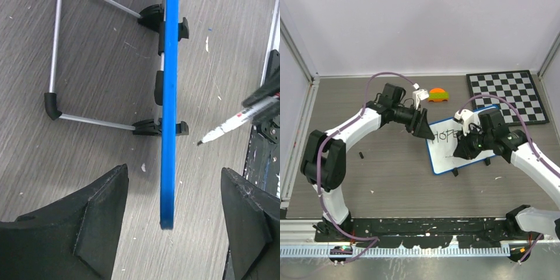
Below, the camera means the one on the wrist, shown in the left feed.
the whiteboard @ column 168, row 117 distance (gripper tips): 5.1 cm
